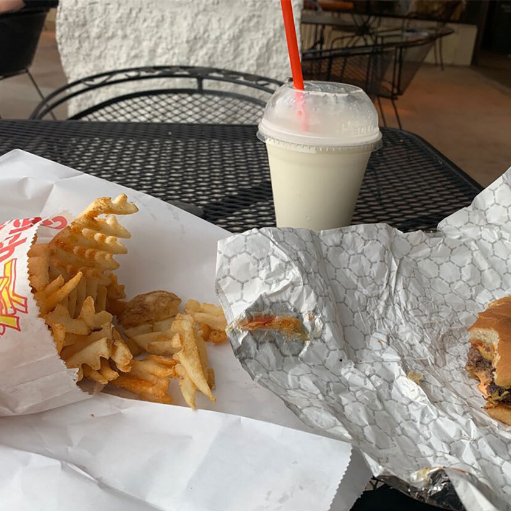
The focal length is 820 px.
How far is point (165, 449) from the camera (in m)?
0.50
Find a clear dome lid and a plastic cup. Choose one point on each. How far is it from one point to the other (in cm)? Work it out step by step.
Clear dome lid: pixel (320, 117), depth ≈ 67.3 cm
Plastic cup: pixel (317, 151), depth ≈ 66.8 cm
Gap across the image ≈ 2.9 cm
Depth gap = 67.3 − 66.8 = 0.5 cm
Total distance = √(gap across the image² + depth gap²) = √(2.9² + 0.5²) = 2.9 cm
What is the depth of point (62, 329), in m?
0.51
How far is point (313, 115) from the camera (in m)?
0.67
